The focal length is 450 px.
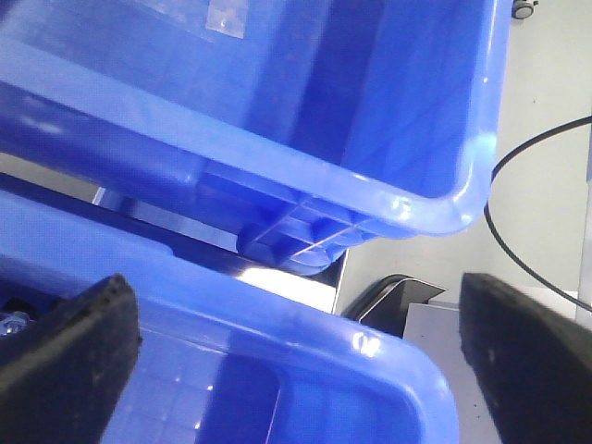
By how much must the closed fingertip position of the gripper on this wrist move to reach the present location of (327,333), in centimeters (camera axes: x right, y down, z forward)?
(1.1, 0.9, 3.3)

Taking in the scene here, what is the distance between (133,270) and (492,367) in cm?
10.0

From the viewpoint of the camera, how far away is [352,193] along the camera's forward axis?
0.17m

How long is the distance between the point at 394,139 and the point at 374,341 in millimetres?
141

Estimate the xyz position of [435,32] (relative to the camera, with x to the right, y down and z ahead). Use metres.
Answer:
(0.080, -0.099, 0.266)

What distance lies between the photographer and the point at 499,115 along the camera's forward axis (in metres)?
0.20

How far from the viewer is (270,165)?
0.16m

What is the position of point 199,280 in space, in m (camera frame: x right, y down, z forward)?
(-0.030, 0.024, 0.141)

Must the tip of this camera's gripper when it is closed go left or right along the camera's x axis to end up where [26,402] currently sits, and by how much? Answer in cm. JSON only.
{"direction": "left", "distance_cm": 4.2}

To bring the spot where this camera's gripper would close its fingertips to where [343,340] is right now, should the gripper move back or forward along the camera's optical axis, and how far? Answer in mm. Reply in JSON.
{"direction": "forward", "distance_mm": 34}

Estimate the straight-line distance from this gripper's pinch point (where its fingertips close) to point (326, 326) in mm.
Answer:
36

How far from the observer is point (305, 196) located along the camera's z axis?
0.579ft

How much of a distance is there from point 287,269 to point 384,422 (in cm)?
14.7

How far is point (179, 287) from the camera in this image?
13.9cm

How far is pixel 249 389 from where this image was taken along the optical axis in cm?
29.5

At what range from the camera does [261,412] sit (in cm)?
29.3

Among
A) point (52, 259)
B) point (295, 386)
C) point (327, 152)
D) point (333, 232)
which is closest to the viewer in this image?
point (52, 259)

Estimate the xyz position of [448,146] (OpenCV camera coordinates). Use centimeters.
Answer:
(6.5, -2.5, 19.8)

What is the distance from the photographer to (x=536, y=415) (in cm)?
8.7

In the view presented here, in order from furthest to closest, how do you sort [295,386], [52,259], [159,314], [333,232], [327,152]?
[327,152], [295,386], [333,232], [159,314], [52,259]

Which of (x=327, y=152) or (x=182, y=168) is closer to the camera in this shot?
(x=182, y=168)

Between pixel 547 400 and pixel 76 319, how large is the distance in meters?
0.09

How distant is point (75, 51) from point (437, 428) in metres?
0.31

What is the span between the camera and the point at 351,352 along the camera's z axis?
15.0 centimetres

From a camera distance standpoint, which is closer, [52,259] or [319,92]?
[52,259]

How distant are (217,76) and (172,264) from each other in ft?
0.78

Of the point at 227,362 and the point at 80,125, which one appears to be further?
the point at 227,362
